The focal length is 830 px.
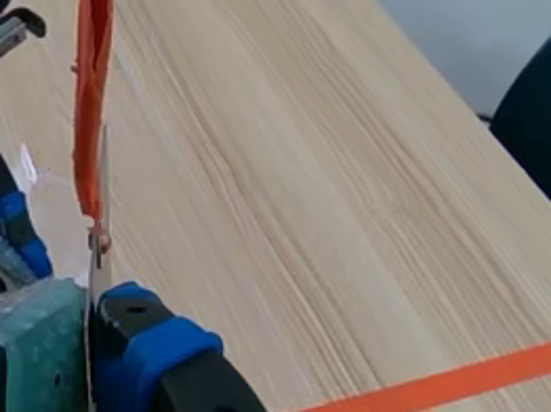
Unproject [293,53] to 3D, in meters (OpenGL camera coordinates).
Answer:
(0.013, 0.124, -0.703)

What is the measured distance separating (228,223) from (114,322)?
450 mm

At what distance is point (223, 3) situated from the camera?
0.74m

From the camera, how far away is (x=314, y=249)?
553mm

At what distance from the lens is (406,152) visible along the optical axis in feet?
2.09

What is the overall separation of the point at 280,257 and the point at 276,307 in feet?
0.14

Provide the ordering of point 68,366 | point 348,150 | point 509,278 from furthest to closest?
point 348,150 > point 509,278 > point 68,366

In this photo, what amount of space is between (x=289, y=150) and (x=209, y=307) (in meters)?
0.16

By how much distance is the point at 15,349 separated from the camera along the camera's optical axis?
9.8cm

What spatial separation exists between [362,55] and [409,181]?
149mm

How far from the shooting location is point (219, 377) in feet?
0.31

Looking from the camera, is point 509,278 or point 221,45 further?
point 221,45

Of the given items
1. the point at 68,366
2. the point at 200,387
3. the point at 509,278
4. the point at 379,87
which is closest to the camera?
the point at 200,387

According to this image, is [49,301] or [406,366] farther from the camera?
[406,366]

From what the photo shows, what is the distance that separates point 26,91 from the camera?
2.034ft

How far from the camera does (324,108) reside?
65.9 centimetres

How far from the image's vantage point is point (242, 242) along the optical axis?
547 mm

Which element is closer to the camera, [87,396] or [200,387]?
[200,387]

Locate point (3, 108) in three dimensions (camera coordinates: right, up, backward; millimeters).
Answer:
(-202, 73, -602)

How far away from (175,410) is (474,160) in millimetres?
578

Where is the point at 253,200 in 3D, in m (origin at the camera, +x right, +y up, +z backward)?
(-0.016, 0.003, -0.576)

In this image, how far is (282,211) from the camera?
22.54 inches

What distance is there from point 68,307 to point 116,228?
43.3 cm
